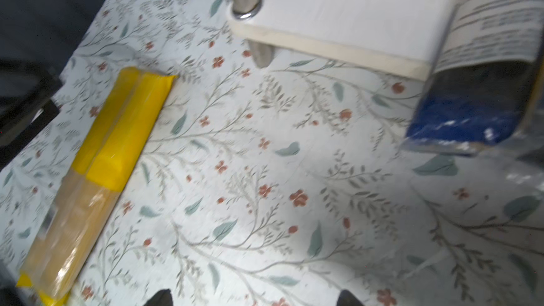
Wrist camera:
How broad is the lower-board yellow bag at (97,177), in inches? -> 2.8 in
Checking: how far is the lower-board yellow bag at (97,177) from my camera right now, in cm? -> 25.0 cm
